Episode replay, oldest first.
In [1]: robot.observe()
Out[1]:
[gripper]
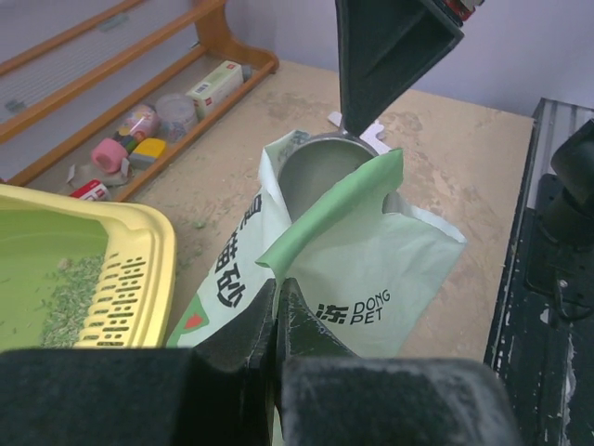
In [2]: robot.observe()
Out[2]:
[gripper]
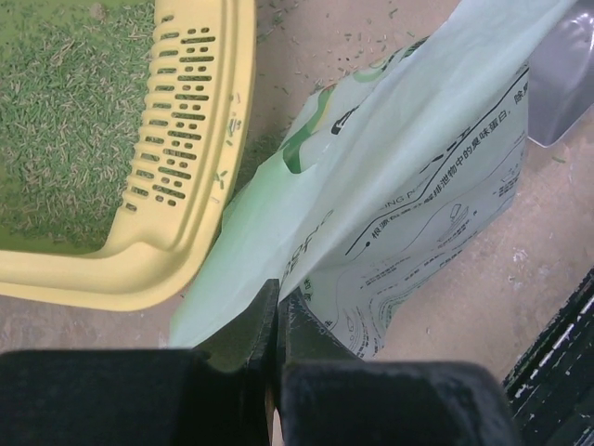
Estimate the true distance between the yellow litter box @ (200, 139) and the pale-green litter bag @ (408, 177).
6.5 in
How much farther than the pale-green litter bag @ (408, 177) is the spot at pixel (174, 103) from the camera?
4.9 in
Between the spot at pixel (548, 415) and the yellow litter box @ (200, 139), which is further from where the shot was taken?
The spot at pixel (548, 415)
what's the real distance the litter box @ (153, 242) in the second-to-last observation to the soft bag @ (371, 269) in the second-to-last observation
10.0 in
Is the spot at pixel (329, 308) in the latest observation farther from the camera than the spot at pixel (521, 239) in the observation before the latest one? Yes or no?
No
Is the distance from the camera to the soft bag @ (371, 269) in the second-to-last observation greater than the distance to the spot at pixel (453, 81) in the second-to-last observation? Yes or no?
No
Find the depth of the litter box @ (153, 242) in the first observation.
14.3 in
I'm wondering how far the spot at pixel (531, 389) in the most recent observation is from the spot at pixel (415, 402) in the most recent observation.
13.7 in
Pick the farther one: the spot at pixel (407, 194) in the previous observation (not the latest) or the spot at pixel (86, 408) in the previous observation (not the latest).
The spot at pixel (407, 194) in the previous observation (not the latest)
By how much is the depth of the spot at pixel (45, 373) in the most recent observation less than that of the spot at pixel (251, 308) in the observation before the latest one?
3.0 in
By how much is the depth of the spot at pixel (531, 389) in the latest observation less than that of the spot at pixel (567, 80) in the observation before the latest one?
11.2 in
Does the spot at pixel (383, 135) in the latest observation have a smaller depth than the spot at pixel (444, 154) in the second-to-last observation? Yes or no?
Yes
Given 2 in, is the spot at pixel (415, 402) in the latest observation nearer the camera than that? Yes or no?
Yes
